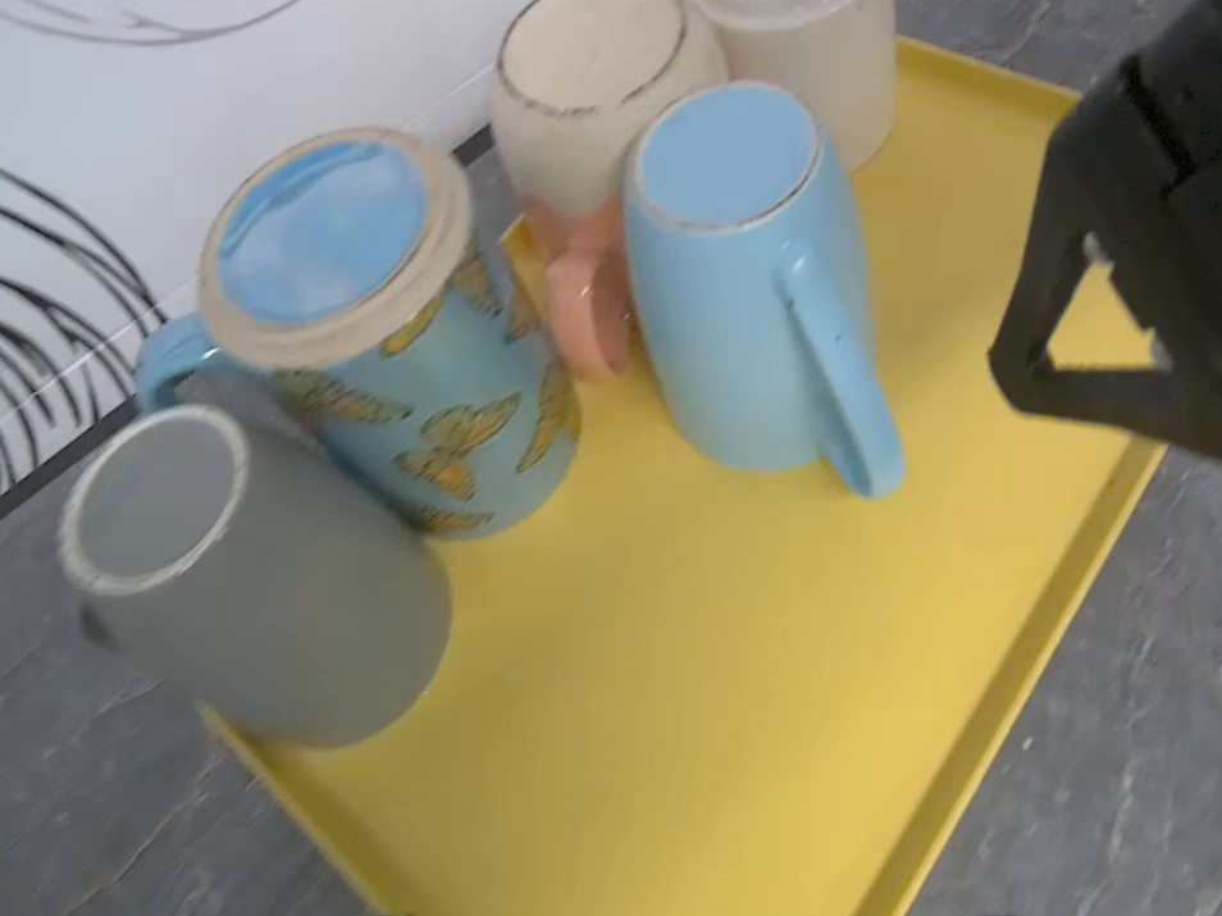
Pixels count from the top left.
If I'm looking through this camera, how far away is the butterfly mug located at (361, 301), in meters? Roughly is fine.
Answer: 0.23 meters
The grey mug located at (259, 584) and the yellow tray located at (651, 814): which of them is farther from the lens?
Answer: The yellow tray
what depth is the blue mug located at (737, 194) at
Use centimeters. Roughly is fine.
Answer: 24 centimeters
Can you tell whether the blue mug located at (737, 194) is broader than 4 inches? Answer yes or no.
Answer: No
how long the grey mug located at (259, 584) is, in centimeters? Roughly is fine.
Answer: 12 centimeters
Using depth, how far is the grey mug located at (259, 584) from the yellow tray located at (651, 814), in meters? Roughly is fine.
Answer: 0.13 meters
